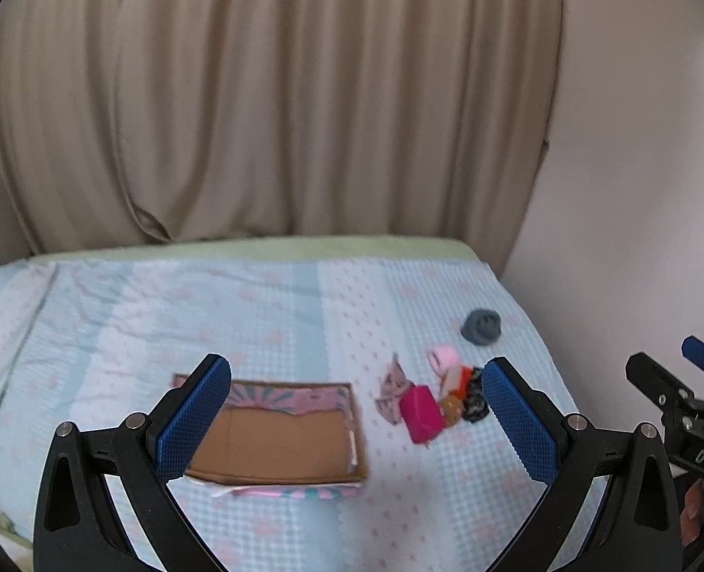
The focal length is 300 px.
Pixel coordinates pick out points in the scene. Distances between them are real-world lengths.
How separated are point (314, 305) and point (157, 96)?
726mm

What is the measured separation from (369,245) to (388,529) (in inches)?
31.08

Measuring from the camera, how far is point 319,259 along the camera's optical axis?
34.28 inches

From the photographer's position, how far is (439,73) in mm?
683

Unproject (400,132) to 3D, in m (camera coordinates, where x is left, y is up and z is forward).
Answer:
(-0.144, 0.457, 0.802)

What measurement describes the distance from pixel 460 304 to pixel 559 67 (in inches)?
32.81

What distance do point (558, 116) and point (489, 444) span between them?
930 millimetres

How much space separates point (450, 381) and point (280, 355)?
1.174ft

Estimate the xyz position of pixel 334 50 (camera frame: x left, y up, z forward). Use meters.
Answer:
(0.050, 0.617, 0.607)

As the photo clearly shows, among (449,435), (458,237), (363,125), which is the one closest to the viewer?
(449,435)

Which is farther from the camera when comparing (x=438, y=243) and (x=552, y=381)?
(x=438, y=243)

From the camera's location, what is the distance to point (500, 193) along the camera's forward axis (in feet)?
2.928

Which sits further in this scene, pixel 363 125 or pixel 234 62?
pixel 363 125

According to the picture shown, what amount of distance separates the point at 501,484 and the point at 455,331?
0.389 metres

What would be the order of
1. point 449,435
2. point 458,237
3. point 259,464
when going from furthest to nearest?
point 458,237 → point 449,435 → point 259,464

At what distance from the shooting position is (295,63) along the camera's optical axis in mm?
641

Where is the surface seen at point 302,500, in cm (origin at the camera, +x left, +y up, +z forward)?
(8.3, -35.9, 39.9)

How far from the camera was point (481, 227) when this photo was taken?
0.988 m

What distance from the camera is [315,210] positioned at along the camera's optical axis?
94.1 cm

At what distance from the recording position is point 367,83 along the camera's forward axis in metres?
0.696

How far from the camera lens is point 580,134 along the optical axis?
0.583 m

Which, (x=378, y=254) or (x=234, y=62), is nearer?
(x=234, y=62)

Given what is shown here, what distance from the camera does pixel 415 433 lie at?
0.482 meters
